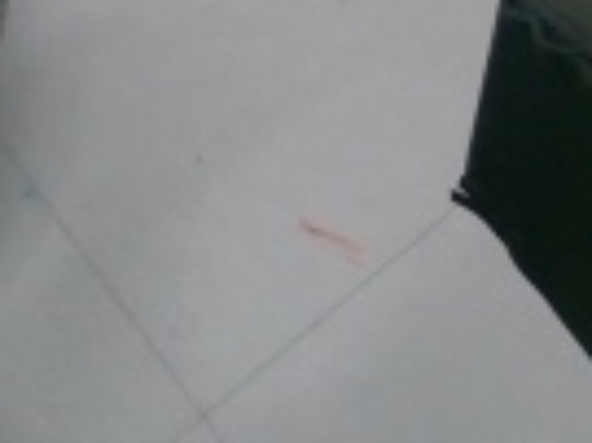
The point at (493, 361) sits 0.189 m from the camera.
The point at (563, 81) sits 0.098 m from the camera.
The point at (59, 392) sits 0.161 m from the camera.
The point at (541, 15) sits 0.101 m from the camera.
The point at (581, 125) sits 0.097 m from the camera.
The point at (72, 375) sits 0.162 m from the camera.
